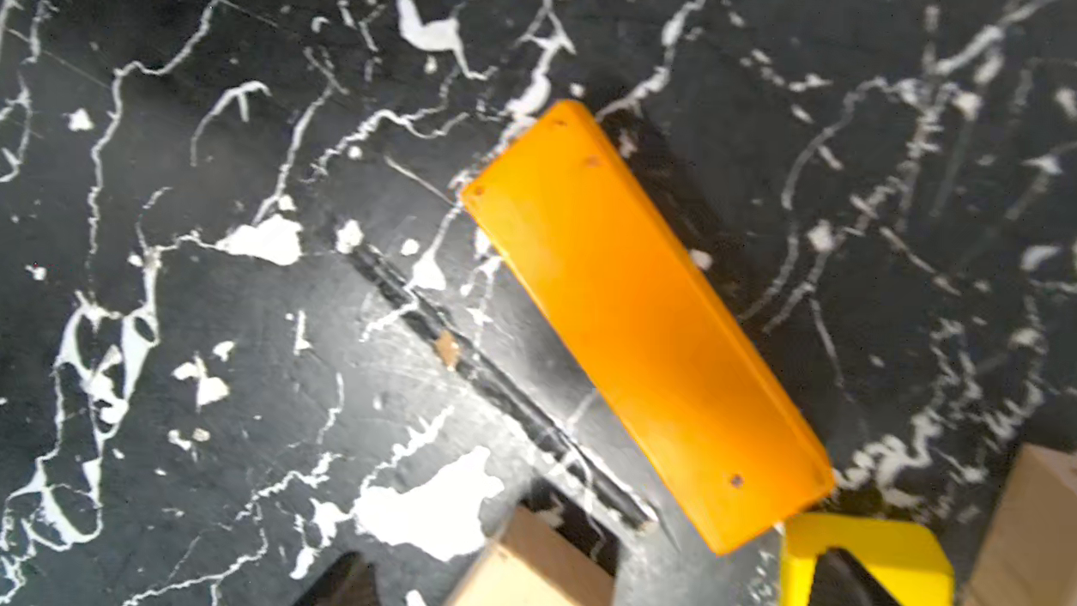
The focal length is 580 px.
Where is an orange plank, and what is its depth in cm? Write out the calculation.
Location: (559, 206)
Edges: (515, 142), (784, 519)
Size in pixels = sqrt((784 - 515)^2 + (519 - 142)^2) = 463 px
Real size ≈ 8.5 cm
Depth = focal length * real size / size in pixels = 580 * 8.5 / 463 = 10.6 cm
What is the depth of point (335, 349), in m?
0.141
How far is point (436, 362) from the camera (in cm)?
13.7
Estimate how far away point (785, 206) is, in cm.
11.7
